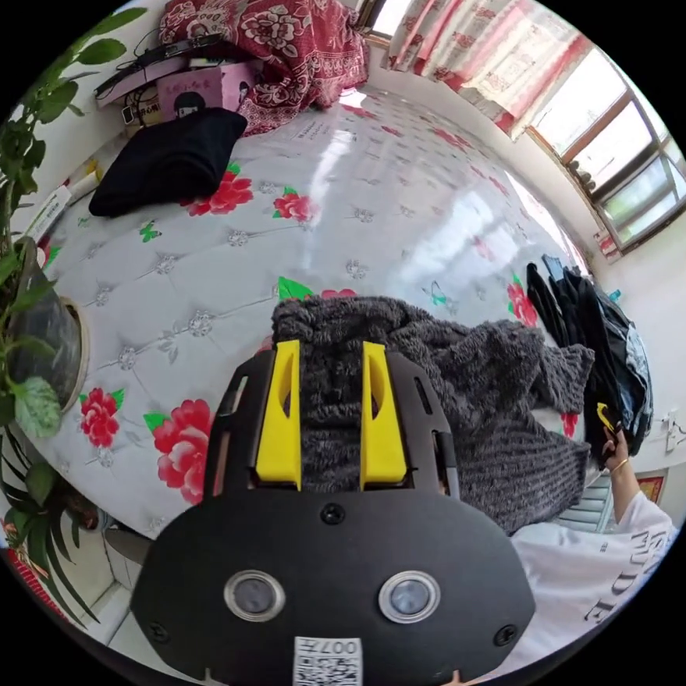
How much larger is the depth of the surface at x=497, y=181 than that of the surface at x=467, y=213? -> It's 236 mm deeper.
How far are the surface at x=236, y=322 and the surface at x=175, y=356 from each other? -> That's roughly 84 mm.
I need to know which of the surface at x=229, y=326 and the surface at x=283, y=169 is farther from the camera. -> The surface at x=283, y=169 sits farther back.
